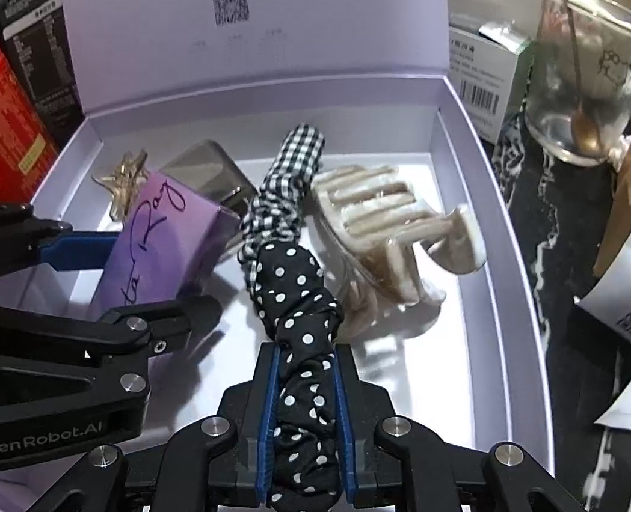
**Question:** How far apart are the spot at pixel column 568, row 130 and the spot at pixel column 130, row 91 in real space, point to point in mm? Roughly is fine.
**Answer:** Just about 291 mm.

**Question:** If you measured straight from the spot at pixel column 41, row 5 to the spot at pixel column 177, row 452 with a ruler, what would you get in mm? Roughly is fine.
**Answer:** Approximately 279 mm.

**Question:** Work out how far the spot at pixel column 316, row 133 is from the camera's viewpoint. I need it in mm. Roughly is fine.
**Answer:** I'd say 192 mm.

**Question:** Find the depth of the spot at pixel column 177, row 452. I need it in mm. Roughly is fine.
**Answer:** About 67 mm from the camera.

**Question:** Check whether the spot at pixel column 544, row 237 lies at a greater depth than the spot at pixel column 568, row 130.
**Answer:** nope

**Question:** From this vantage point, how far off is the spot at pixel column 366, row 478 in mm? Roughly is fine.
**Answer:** 66 mm.

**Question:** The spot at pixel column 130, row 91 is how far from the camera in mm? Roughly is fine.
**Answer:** Roughly 187 mm from the viewpoint.

